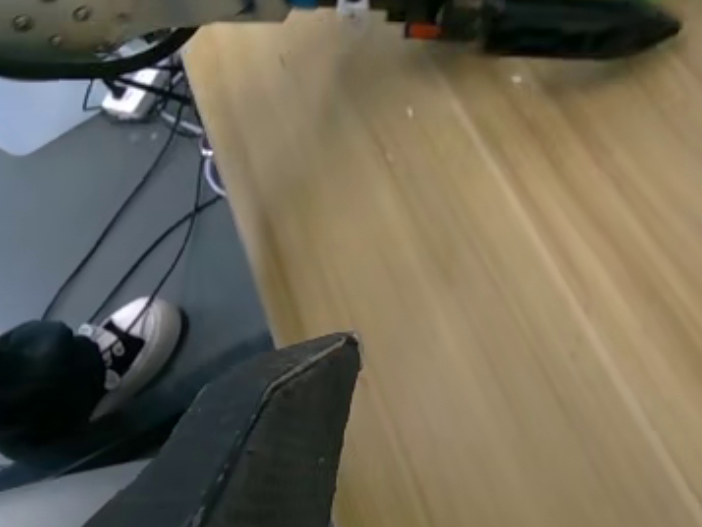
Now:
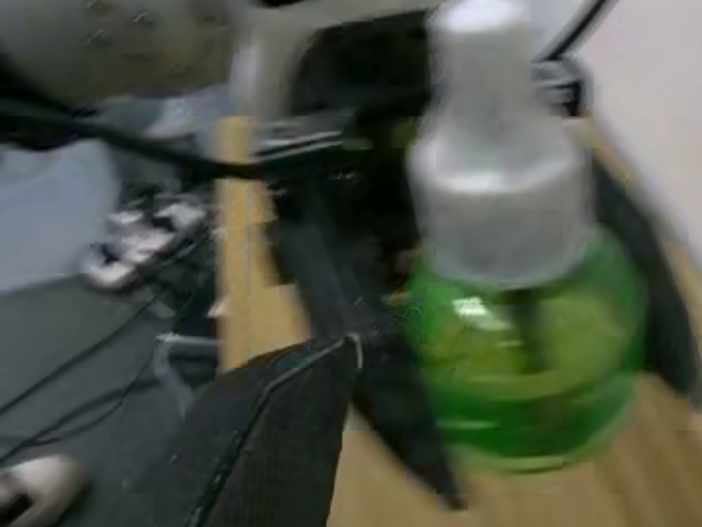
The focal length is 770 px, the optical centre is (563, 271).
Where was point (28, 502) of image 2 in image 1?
[137, 345]
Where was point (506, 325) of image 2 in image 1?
moved
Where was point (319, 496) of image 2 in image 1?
on the gripper
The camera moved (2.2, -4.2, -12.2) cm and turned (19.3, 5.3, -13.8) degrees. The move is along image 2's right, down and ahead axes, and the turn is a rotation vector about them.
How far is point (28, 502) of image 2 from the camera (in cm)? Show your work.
In image 1: (137, 345)
Lens distortion: too large to triangulate
Estimated depth ≈ 97.2 cm
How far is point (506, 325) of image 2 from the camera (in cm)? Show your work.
In image 1: it moved, so can't triangulate
Estimated depth ≈ 12.7 cm
